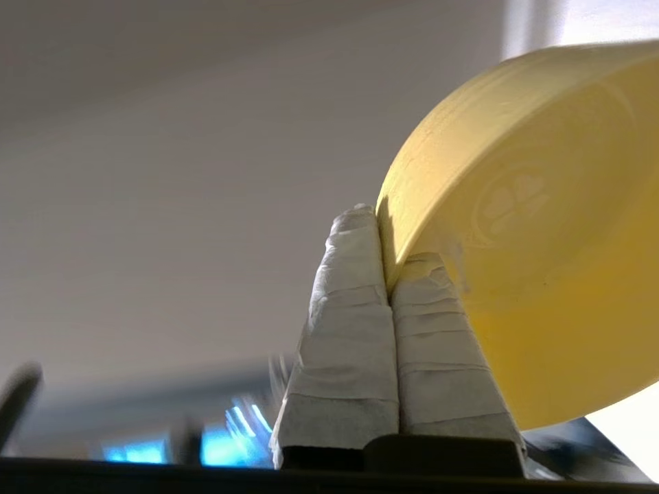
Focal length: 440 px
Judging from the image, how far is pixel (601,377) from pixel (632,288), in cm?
3.9 cm.
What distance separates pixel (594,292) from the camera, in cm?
18.9 cm.
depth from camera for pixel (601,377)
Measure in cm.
18.1 cm.
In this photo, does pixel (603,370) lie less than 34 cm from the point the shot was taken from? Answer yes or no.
Yes.
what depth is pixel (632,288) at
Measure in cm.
18.1 cm.
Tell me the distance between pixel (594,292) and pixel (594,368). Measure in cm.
3.2 cm.
